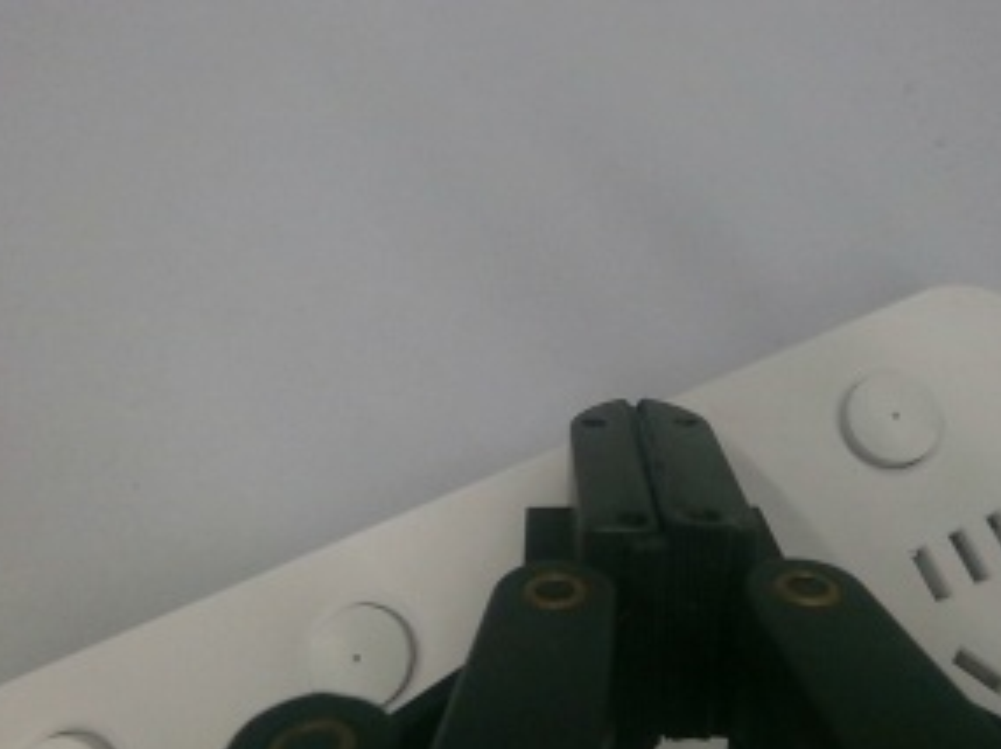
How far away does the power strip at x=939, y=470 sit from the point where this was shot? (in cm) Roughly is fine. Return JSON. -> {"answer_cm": 11}
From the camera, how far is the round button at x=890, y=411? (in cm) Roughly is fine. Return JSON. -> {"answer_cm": 11}
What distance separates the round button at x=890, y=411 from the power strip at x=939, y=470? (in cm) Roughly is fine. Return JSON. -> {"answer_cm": 1}
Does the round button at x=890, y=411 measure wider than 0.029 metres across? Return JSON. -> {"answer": false}
